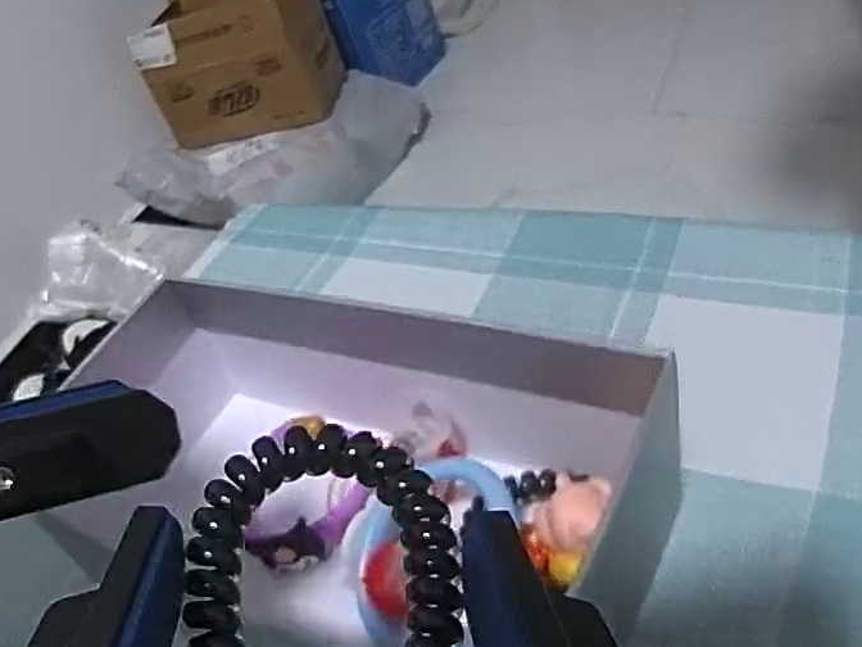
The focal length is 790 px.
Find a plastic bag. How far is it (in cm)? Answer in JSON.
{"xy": [339, 159], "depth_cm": 113.6}
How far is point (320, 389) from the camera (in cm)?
27.3
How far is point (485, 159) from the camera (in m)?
1.175
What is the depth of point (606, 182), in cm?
103.3
